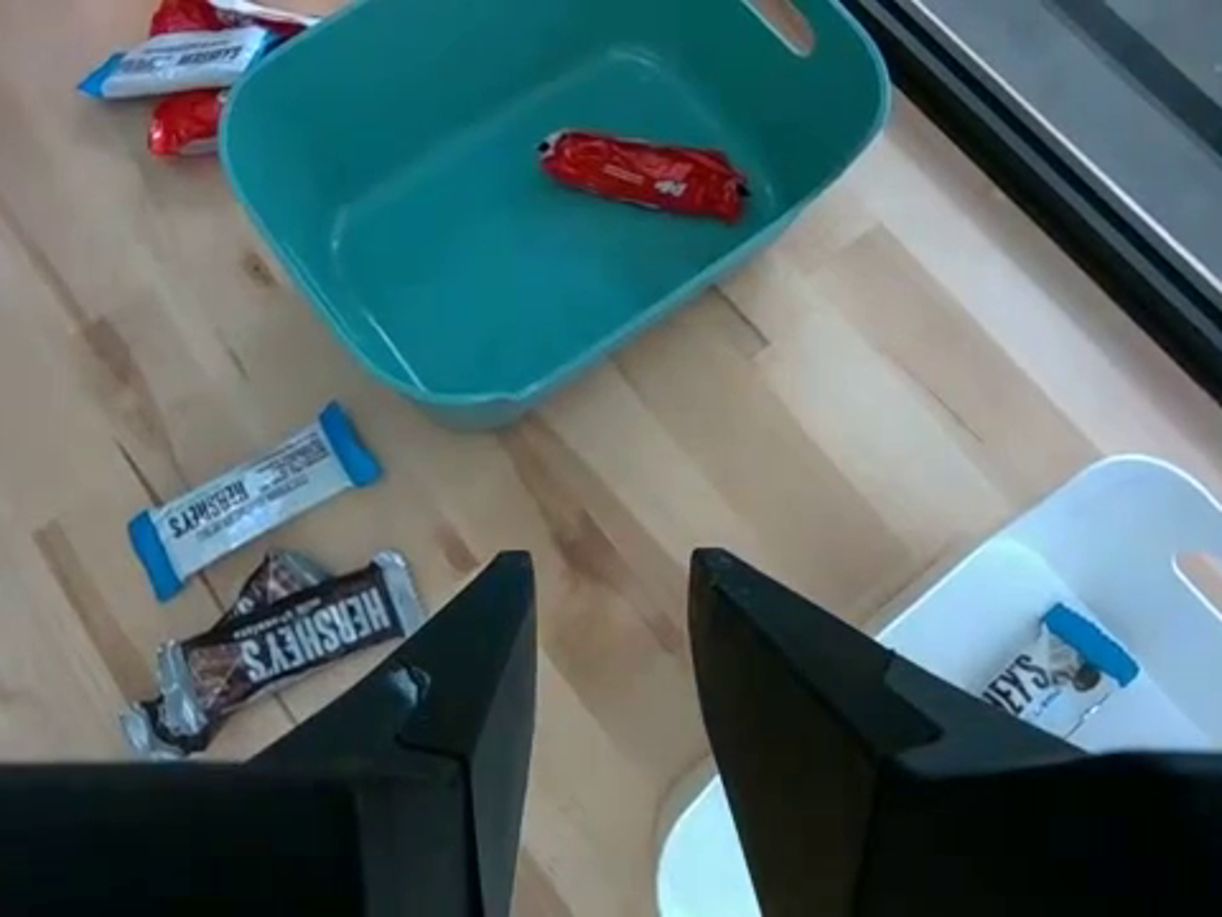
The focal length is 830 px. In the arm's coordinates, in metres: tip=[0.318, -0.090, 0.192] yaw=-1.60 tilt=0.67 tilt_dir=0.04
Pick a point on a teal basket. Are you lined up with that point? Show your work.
Teal basket: at (482, 276)
Spot straight below the gripper: (612, 673)
Error right in the image ~ -0.051 m
Error up in the image ~ 0.156 m
Image right, in the arm's axes = (cos(yaw), sin(yaw)) = (cos(-1.60), sin(-1.60)) = (-0.029, -1.000)
Image up, in the arm's axes = (-sin(yaw), cos(yaw)) = (1.000, -0.029)
Move = error right * image right + error up * image up = -0.051 * (-0.029, -1.000) + 0.156 * (1.000, -0.029) = (0.157, 0.046) m
Goal = tip + move = (0.318, -0.090) + (0.157, 0.046) = (0.475, -0.044) m
Length of the move = sqrt(0.157**2 + 0.046**2) = 0.164 m
Lined up (within 0.02 m)? 0.164 >= 0.02, so no
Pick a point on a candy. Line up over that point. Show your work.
Candy: at (678, 179)
Spot straight below the gripper: (612, 673)
Error right in the image ~ 0.028 m
Error up in the image ~ 0.190 m
Image right, in the arm's axes = (cos(yaw), sin(yaw)) = (cos(-1.60), sin(-1.60)) = (-0.029, -1.000)
Image up, in the arm's axes = (-sin(yaw), cos(yaw)) = (1.000, -0.029)
Move = error right * image right + error up * image up = 0.028 * (-0.029, -1.000) + 0.190 * (1.000, -0.029) = (0.189, -0.034) m
Goal = tip + move = (0.318, -0.090) + (0.189, -0.034) = (0.507, -0.124) m
Length of the move = sqrt(0.189**2 + (-0.034)**2) = 0.192 m
Lined up already (within 0.02 m)? 0.192 >= 0.02, so no
